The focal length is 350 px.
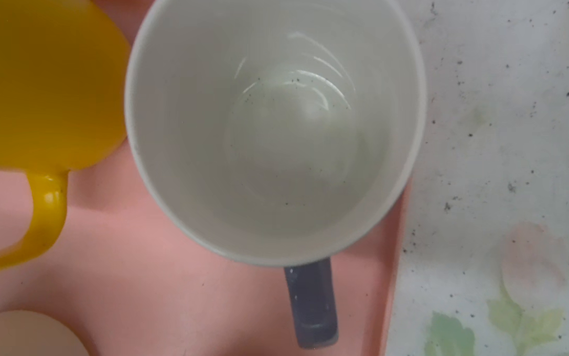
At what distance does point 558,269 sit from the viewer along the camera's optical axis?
0.577 ft

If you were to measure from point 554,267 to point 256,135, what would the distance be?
0.555ft

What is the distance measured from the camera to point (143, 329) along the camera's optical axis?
19.0 centimetres

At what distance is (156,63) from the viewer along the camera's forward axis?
0.357 ft

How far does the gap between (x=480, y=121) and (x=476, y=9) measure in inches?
2.19

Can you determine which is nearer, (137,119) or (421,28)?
(137,119)

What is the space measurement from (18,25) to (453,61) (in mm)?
184

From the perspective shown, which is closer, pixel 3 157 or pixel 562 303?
pixel 3 157

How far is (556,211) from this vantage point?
177mm

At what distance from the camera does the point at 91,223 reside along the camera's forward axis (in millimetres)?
195

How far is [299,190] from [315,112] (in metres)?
0.039

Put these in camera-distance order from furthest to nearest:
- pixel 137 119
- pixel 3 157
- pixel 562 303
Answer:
pixel 562 303 > pixel 3 157 > pixel 137 119

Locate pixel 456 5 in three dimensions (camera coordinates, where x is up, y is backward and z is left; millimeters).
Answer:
(85, -186, -92)

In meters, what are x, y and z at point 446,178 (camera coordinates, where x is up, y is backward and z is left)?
(-0.001, -0.182, -0.086)

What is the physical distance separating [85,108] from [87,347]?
0.402 ft

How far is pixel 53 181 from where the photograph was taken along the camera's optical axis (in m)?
0.169

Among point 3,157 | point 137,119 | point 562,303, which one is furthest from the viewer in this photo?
point 562,303

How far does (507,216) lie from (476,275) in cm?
3.3

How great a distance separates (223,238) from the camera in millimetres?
106

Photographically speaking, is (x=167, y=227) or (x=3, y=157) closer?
(x=3, y=157)

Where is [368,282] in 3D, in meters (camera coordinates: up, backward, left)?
(-0.052, -0.180, -0.044)

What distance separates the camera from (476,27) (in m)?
0.184

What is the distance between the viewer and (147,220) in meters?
0.192
